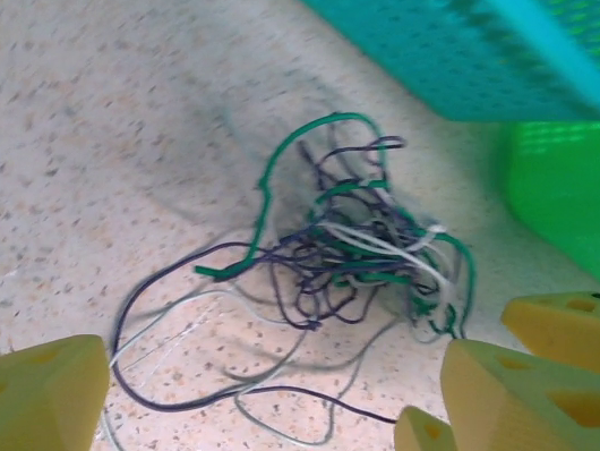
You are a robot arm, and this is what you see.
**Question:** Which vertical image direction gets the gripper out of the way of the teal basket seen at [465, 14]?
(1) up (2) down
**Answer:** 2

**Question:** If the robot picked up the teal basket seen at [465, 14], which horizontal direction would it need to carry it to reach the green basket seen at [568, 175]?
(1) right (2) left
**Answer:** 1

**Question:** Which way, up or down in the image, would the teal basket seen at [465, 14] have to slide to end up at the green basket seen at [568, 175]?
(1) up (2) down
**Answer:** 2

